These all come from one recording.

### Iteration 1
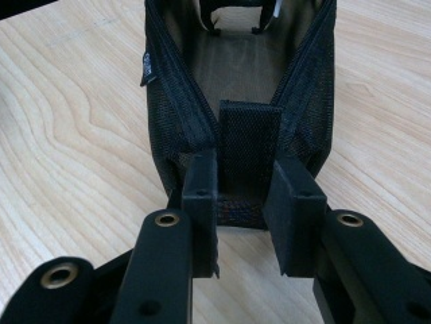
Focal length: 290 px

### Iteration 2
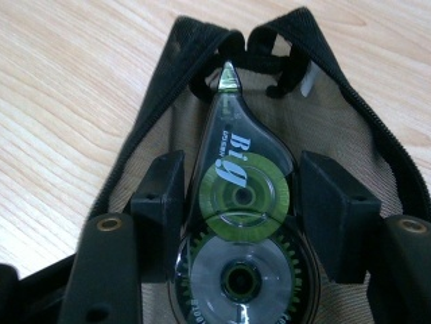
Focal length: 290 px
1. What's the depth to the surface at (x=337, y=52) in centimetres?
19.4 centimetres
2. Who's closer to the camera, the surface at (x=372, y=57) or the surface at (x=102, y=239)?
the surface at (x=102, y=239)
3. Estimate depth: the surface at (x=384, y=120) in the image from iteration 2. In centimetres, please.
17.6 centimetres
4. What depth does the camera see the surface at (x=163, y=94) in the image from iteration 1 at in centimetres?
10.0 centimetres
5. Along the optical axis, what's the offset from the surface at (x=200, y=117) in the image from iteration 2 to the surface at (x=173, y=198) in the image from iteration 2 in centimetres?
-10.2 centimetres
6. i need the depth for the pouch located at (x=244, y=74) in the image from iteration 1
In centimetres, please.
22.8 centimetres
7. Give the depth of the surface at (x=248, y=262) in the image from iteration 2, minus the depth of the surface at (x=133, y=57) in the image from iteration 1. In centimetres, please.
-16.9 centimetres
